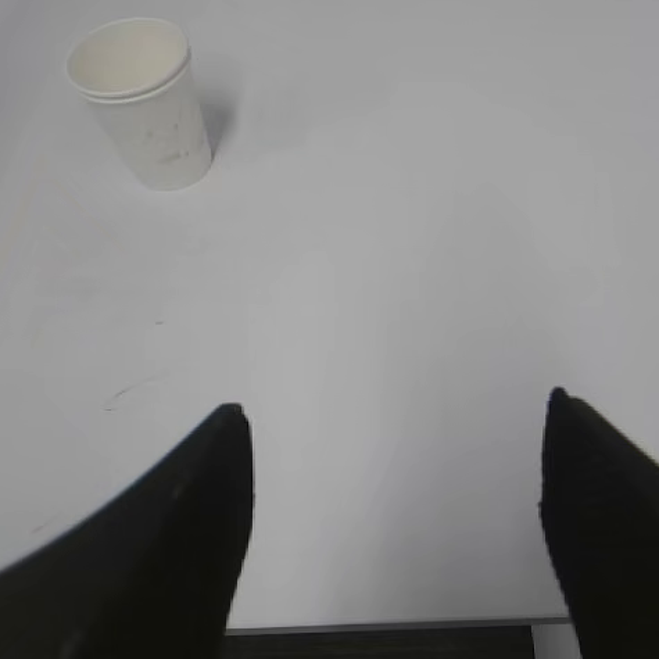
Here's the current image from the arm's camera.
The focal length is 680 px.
**The cup width, in centimeters? Reply in plain English.**
Looks like 6cm.

